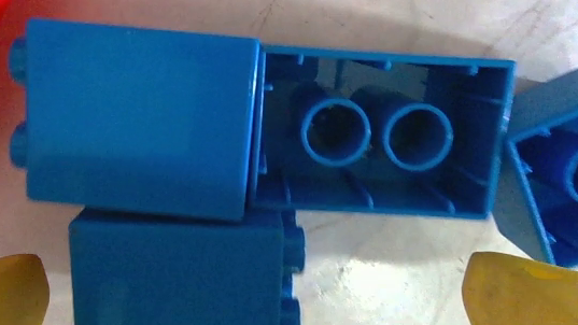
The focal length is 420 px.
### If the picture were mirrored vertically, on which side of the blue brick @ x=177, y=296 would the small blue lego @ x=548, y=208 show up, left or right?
Right

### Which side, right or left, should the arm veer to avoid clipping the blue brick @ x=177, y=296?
Right

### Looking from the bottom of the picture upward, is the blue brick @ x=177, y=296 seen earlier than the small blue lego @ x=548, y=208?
Yes

